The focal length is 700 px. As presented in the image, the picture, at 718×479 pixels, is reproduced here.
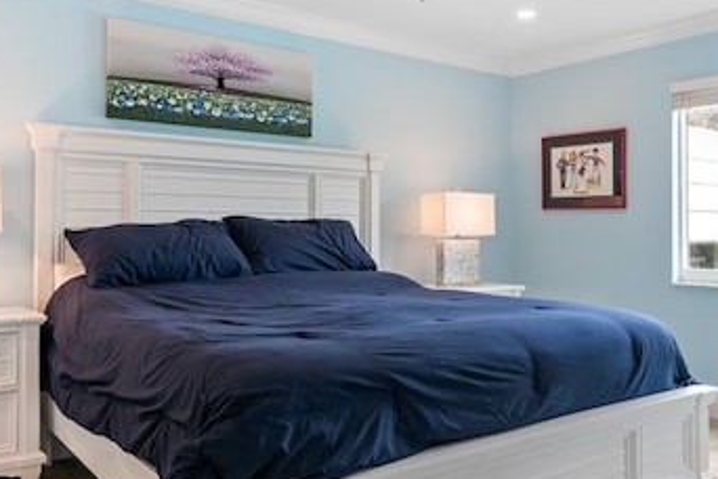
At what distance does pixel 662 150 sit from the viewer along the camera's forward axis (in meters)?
4.34

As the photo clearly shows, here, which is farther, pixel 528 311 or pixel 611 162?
pixel 611 162

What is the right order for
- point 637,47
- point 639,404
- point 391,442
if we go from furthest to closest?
point 637,47 → point 639,404 → point 391,442

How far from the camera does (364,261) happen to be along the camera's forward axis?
3795 millimetres

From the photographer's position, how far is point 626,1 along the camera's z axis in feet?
12.6

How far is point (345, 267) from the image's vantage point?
3.69m

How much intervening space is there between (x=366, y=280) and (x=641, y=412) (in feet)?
4.75

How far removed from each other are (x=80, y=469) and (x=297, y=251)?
1.42m

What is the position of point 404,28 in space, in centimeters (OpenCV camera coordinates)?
(28, -131, 440)

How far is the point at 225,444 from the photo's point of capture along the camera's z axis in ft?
4.95

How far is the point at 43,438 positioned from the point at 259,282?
1.22 m

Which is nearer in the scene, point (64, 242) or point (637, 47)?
point (64, 242)

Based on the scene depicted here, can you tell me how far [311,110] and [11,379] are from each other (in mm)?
2213

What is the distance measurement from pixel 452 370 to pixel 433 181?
307cm

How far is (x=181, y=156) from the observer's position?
3610 mm

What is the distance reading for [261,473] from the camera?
1545 millimetres

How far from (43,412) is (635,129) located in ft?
12.3

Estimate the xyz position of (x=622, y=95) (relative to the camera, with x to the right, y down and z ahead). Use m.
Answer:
(1.72, -0.93, 4.56)

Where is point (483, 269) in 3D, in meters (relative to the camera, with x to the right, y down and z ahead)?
(0.92, 0.23, 5.09)

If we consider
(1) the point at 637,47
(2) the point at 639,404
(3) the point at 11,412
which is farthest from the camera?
(1) the point at 637,47

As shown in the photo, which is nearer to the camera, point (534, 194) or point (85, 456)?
point (85, 456)

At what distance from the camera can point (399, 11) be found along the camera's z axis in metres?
4.08

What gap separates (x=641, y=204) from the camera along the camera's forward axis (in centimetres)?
445
